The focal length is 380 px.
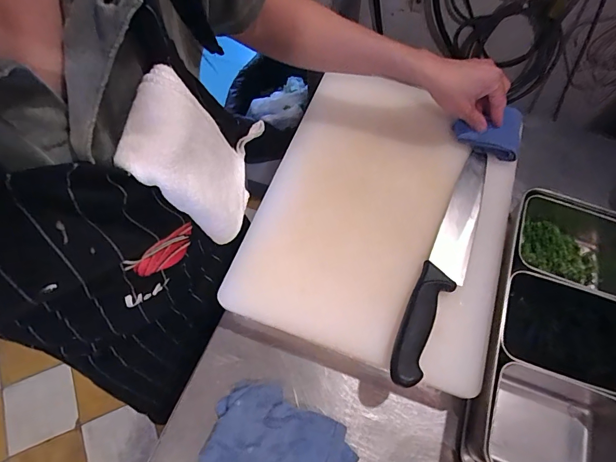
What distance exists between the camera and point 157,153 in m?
0.236

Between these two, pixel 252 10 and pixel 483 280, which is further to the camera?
pixel 483 280

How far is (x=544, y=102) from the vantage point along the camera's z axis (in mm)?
966

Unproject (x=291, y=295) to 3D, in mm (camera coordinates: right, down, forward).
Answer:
(-18, 73, 429)

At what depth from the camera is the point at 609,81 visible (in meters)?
0.883

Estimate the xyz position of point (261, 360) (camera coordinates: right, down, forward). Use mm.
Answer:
(-55, 153, 448)

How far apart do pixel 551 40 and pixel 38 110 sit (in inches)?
42.00

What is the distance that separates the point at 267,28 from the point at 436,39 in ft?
2.420

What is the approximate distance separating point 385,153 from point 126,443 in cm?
112.4

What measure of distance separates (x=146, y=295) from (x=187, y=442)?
0.587ft

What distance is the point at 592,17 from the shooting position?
79.5 cm

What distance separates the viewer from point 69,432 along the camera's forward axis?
3.756 ft

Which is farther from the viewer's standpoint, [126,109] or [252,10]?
[252,10]

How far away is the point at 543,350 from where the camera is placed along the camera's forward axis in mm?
425

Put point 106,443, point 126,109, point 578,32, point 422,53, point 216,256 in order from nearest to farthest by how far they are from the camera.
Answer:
point 126,109
point 422,53
point 216,256
point 578,32
point 106,443

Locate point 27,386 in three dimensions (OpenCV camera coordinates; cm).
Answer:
(-86.2, 47.9, 119.1)

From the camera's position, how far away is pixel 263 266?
44.2 centimetres

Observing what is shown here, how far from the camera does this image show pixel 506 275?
417 millimetres

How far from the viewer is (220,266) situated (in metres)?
0.527

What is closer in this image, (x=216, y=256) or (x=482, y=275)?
(x=482, y=275)

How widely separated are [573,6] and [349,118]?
26.52 inches

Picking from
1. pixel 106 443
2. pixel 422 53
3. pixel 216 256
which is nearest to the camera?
pixel 422 53

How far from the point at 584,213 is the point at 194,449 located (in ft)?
1.810
